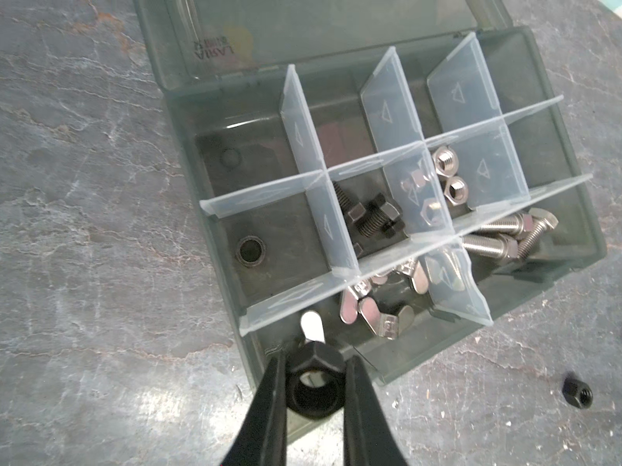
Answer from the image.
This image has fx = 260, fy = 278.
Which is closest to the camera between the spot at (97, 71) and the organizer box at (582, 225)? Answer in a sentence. In this photo, of the spot at (97, 71) and the organizer box at (582, 225), the one closer to the camera is the spot at (97, 71).
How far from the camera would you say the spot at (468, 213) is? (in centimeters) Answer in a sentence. Relative to the camera, the spot at (468, 213) sits at a depth of 23.7 centimeters.
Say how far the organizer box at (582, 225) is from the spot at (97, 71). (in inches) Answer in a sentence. The actual distance between the organizer box at (582, 225) and the spot at (97, 71) is close to 15.9 inches.
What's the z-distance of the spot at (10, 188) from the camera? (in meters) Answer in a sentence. From the viewpoint of this photo, the spot at (10, 188) is 0.166 meters away.
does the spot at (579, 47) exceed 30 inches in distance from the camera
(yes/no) No
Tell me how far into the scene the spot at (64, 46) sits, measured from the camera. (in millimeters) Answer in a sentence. The camera sees the spot at (64, 46) at a depth of 178 millimeters.
